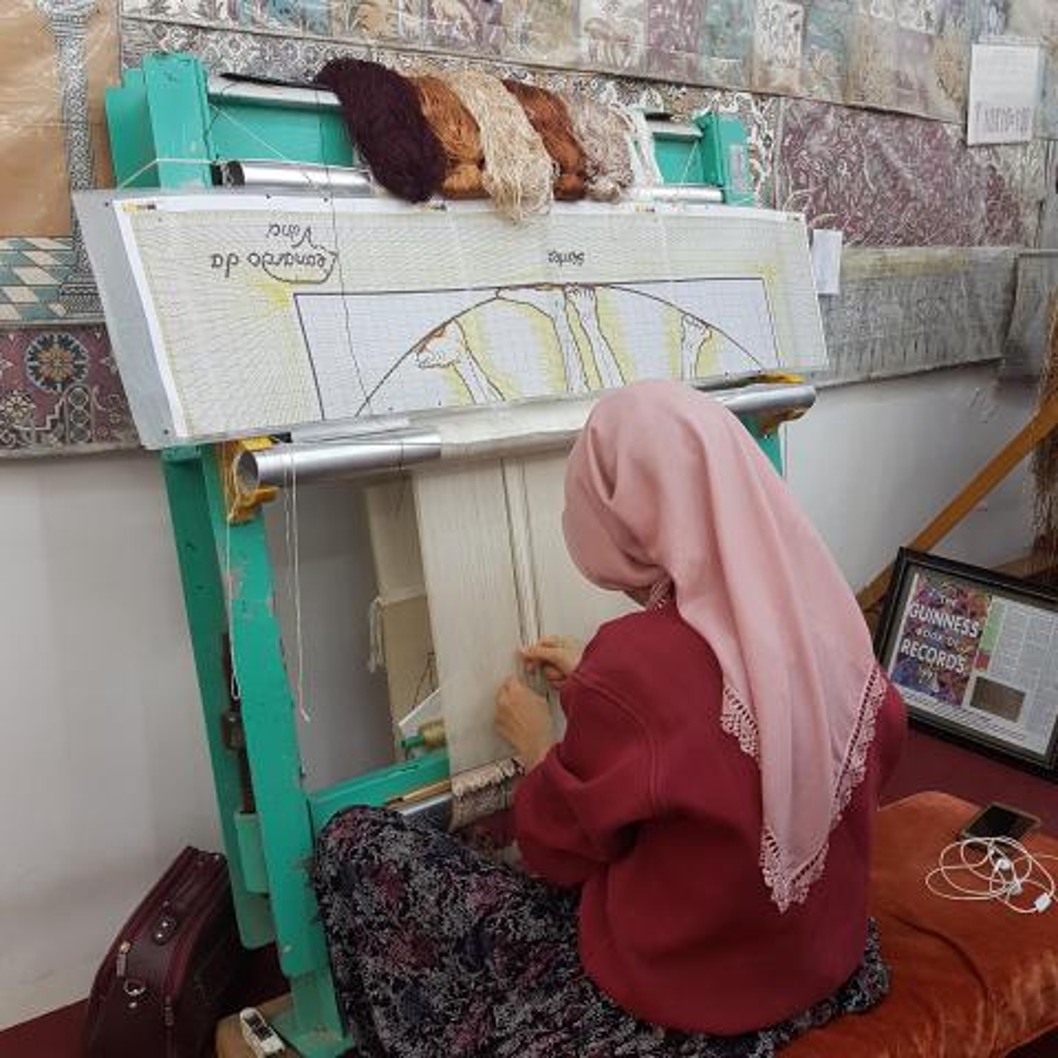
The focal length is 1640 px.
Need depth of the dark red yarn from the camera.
~259 cm.
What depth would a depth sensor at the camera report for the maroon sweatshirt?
~227 cm.
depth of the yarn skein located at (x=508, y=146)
~269 cm.
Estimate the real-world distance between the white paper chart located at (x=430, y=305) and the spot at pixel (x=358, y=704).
~105 cm.
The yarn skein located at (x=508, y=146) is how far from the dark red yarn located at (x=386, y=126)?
~22 cm.
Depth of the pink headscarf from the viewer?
~224 cm.
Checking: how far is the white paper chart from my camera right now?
~267 cm.
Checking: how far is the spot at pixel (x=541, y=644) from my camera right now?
~279 cm.
